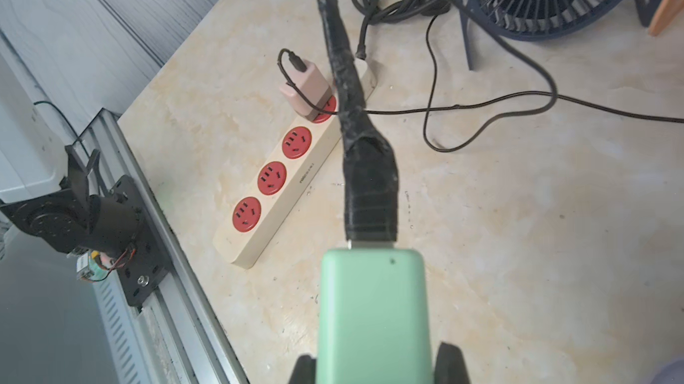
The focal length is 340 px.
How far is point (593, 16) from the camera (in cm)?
26.3
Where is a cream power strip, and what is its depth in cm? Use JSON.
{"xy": [270, 193], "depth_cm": 35.5}
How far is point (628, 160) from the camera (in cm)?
24.7
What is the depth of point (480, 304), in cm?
25.5
